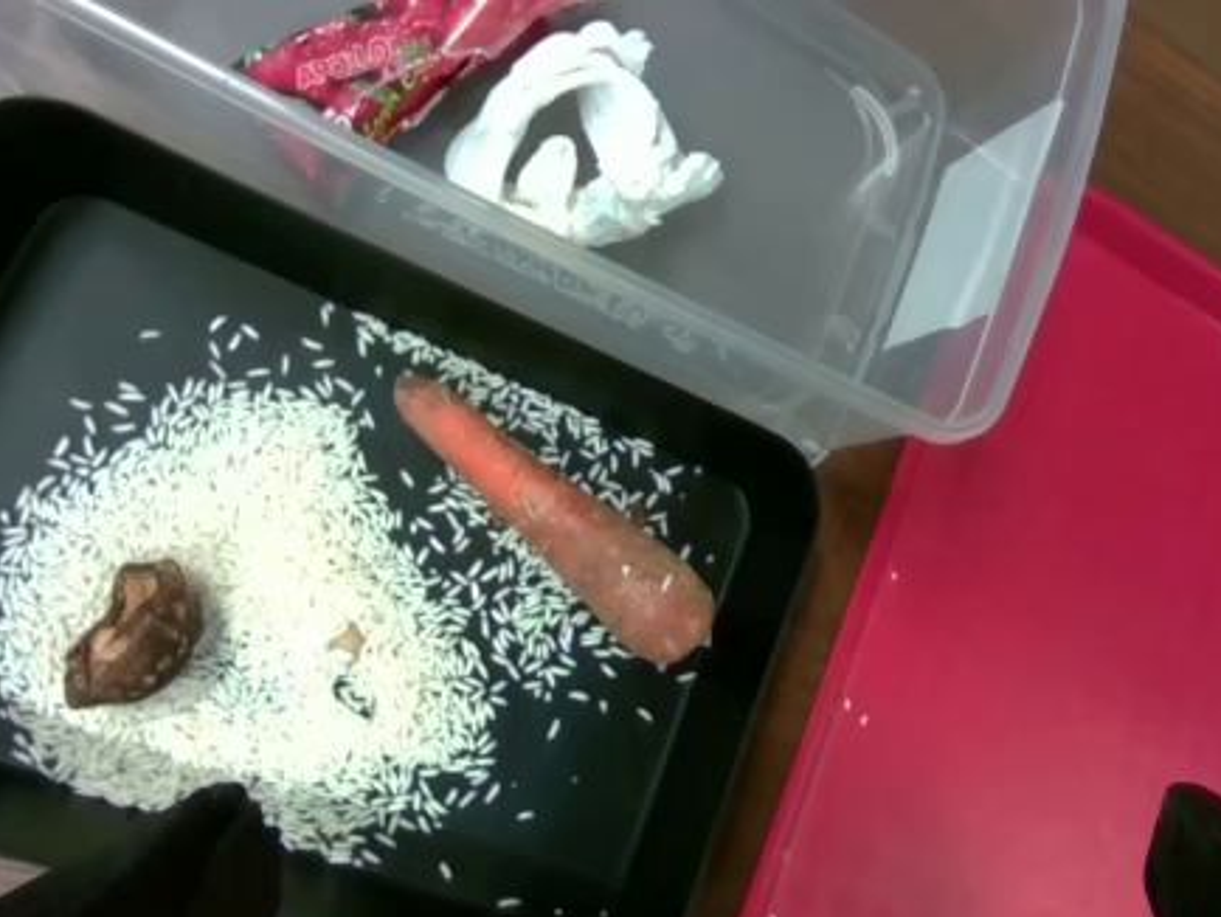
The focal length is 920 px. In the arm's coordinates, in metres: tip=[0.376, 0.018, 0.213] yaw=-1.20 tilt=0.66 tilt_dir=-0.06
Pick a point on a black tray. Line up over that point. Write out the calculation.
Black tray: at (71, 240)
Where the gripper would land: (500, 696)
Offset right in the image ≈ -0.136 m
Offset up in the image ≈ 0.140 m
Image right, in the arm's axes = (cos(yaw), sin(yaw)) = (cos(-1.20), sin(-1.20)) = (0.362, -0.932)
Image up, in the arm's axes = (-sin(yaw), cos(yaw)) = (0.932, 0.362)
Move = offset right × image right + offset up × image up = -0.136 × (0.362, -0.932) + 0.140 × (0.932, 0.362) = (0.081, 0.177) m
Target = tip + move = (0.376, 0.018) + (0.081, 0.177) = (0.457, 0.195) m
Distance to move = √(0.081² + 0.177²) = 0.195 m
Lined up before moving (within 0.02 m)? 0.195 ≥ 0.02, so no
